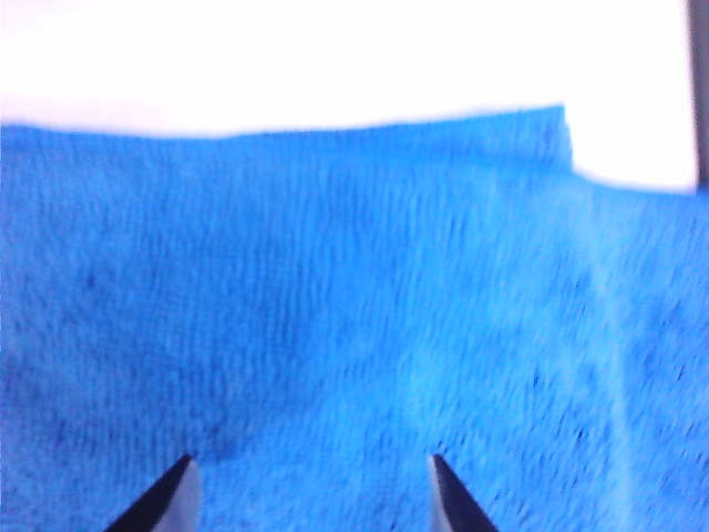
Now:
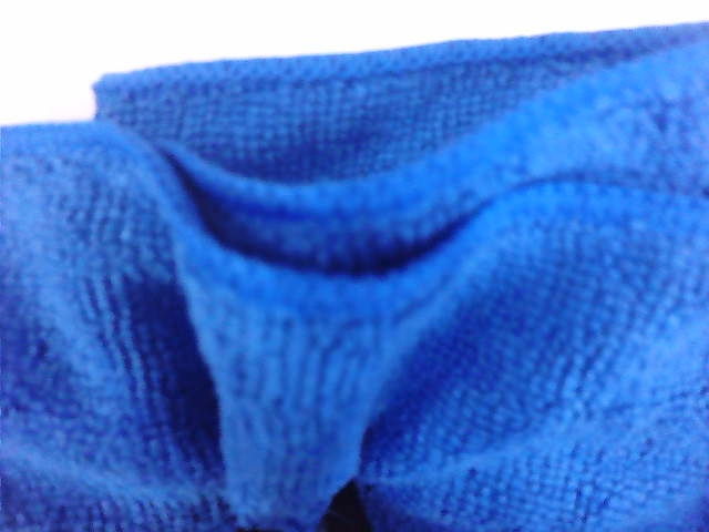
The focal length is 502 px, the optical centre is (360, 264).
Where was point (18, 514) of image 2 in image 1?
out of view
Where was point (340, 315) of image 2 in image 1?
out of view
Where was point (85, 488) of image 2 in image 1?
out of view
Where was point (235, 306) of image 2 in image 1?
out of view
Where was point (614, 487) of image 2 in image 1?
out of view
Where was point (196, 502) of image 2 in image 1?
out of view
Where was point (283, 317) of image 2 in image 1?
out of view
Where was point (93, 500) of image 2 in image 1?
out of view
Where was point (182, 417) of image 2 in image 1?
out of view
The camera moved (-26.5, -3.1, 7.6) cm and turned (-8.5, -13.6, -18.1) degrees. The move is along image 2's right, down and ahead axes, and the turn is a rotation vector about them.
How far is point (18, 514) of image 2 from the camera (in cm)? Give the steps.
Match in image 1: out of view, so can't triangulate
Depth ~ 7.3 cm
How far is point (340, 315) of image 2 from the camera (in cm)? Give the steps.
Match in image 1: out of view, so can't triangulate
Depth ~ 6.1 cm
